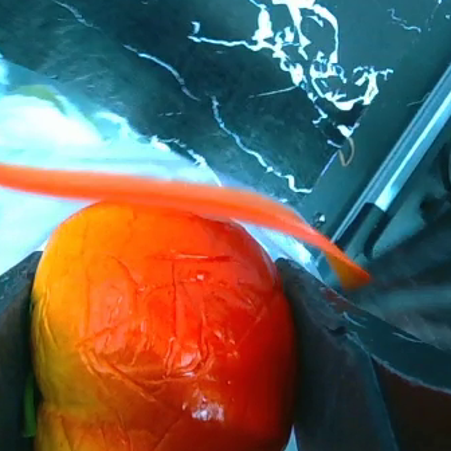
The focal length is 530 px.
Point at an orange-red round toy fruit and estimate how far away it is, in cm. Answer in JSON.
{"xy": [163, 367], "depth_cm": 9.5}
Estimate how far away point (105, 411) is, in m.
0.10
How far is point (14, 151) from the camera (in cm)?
29.8
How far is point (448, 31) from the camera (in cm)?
35.1
